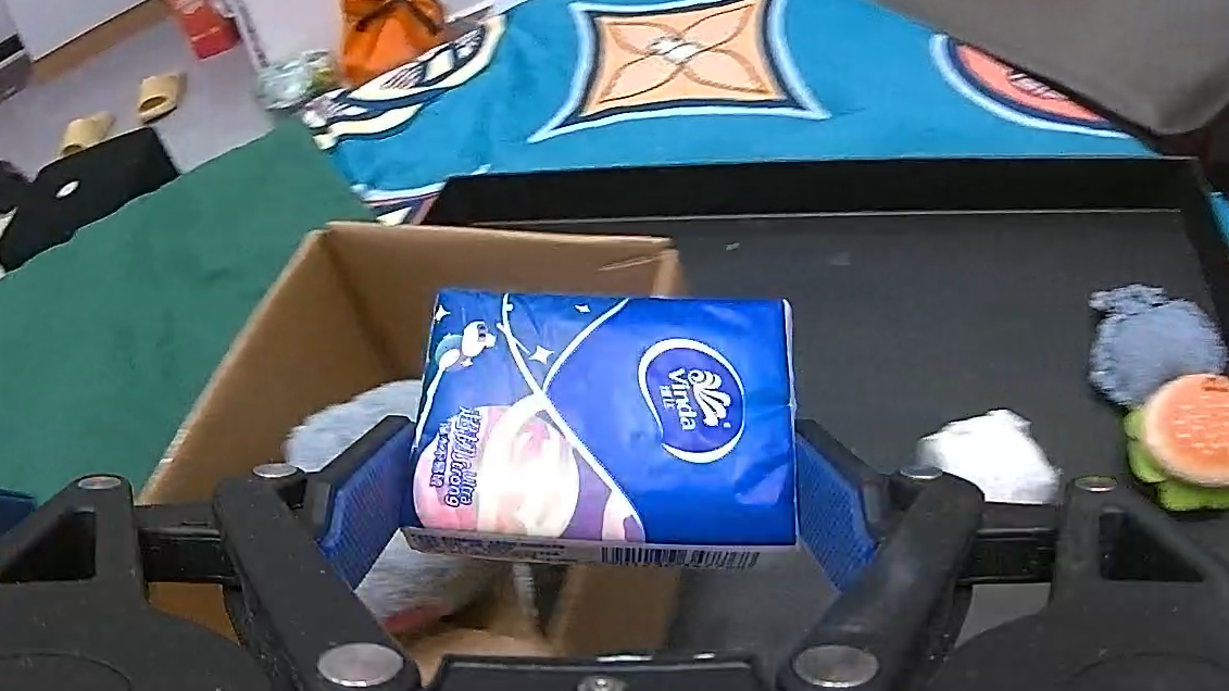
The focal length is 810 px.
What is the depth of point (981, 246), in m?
0.338
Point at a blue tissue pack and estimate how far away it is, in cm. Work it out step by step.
Location: (611, 417)
Opposite edges: (602, 560), (609, 299)
Apparent span = sqrt((609 - 602)**2 + (560 - 299)**2) = 261 px
Physical span ~ 4.0 cm
Depth = focal length * physical span / apparent span = 810 * 4.0 / 261 = 12.4 cm
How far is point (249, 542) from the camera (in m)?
0.074
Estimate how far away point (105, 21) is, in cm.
207.5
